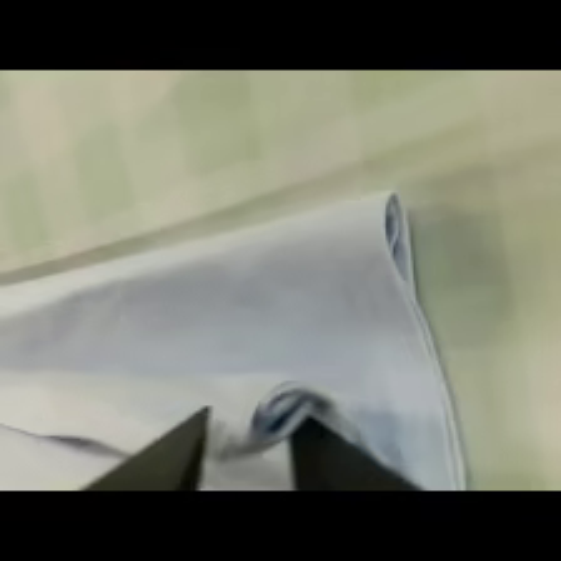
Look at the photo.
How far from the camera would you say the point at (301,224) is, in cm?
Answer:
19.7
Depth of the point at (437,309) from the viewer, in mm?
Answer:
193
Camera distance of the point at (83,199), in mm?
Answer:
307
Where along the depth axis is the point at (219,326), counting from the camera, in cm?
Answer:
22.3
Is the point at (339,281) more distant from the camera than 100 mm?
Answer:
Yep
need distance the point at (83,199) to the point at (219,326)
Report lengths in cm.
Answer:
13.1
